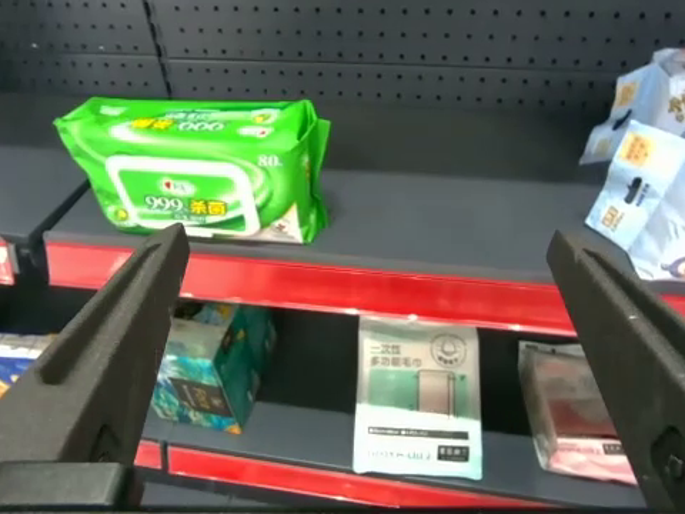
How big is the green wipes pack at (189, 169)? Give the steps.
Physical size ≈ 19.3 cm
Edge pixels: (82, 168), (321, 172)
Apparent size = √((321 − 82)² + (172 − 168)²) = 239 px
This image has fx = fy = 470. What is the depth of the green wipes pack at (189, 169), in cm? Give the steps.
Depth = focal length × physical size ÷ apparent size = 470 × 19.3 ÷ 239 = 38.0 cm
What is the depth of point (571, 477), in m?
0.635
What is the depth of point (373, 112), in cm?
58.3
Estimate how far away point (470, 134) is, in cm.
53.4
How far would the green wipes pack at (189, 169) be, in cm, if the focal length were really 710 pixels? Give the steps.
Depth = focal length × physical size ÷ apparent size = 710 × 19.3 ÷ 239 = 57.3 cm
